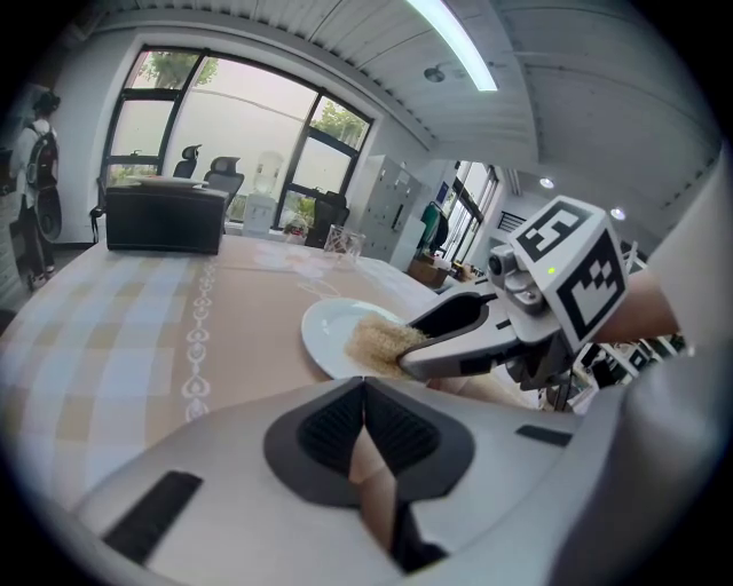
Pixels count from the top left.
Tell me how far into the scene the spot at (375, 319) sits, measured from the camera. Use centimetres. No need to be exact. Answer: 16 centimetres from the camera.
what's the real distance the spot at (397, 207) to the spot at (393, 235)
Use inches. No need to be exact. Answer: 17 inches
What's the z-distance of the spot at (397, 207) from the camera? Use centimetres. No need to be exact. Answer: It's roughly 242 centimetres from the lens.
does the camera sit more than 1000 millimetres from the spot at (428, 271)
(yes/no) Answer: Yes
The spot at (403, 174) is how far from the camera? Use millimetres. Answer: 2153 millimetres, roughly.
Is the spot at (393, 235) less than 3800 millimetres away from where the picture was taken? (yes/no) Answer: Yes
